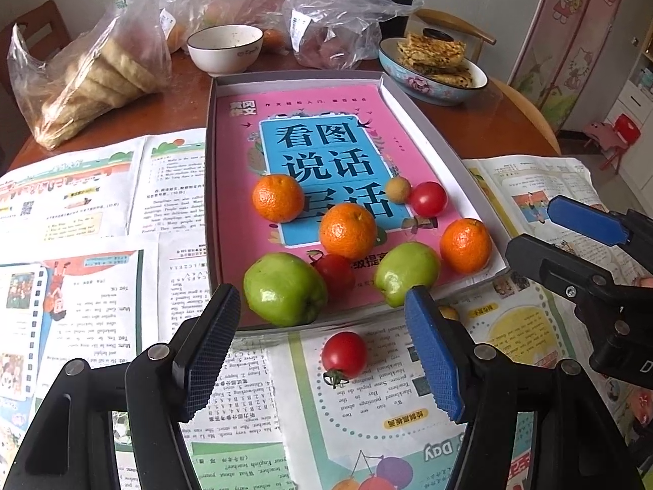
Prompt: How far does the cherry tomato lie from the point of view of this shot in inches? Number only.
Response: 6.6

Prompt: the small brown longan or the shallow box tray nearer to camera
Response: small brown longan

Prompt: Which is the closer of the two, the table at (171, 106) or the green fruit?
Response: green fruit

